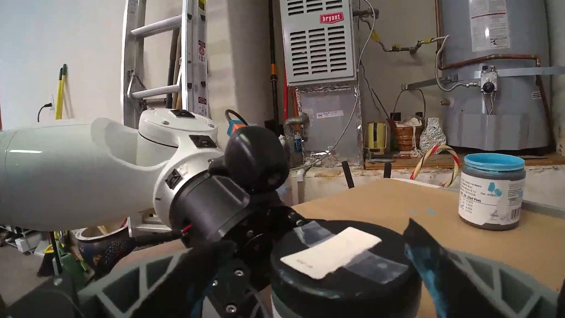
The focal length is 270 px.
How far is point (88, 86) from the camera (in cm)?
161.2
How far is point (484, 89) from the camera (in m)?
1.270
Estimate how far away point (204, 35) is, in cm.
115.2
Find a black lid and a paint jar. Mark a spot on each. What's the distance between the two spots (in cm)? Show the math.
Black lid: at (348, 301), depth ≈ 9.3 cm
Paint jar: at (492, 176), depth ≈ 28.1 cm
Offset across the image ≈ 18.6 cm
Depth offset = 28.1 - 9.3 = 18.8 cm
Straight-line distance = sqrt(offset across the image^2 + depth offset^2) = sqrt(18.6^2 + 18.8^2) = 26.4 cm
